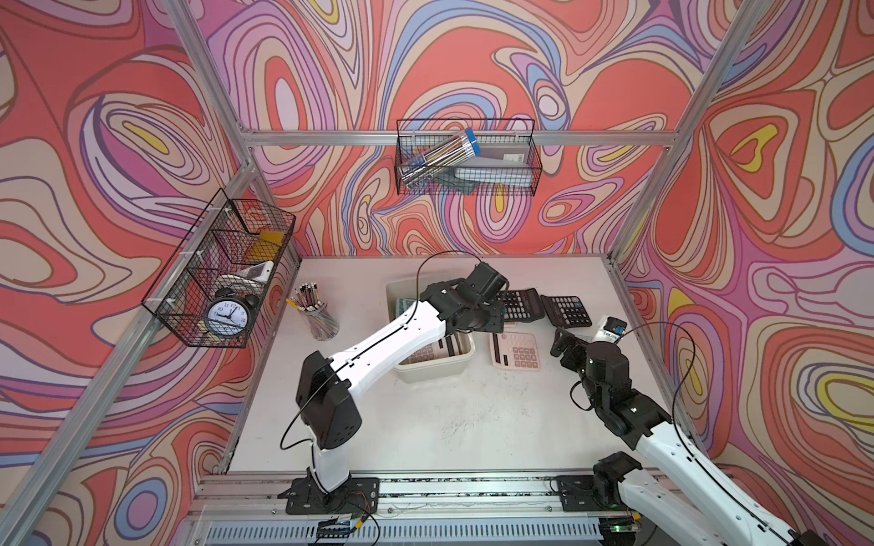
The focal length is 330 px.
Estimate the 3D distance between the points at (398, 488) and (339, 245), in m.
0.814
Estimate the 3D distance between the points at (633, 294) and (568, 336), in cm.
60.7
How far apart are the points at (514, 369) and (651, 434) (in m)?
0.425
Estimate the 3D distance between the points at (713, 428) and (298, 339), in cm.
113.9
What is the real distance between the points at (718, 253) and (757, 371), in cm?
27.6
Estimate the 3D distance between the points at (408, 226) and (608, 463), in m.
0.879
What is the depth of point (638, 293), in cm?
112.7
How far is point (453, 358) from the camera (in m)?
0.819
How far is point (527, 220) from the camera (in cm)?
115.7
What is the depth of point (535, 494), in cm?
76.3
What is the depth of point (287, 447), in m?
0.465
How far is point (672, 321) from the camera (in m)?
0.964
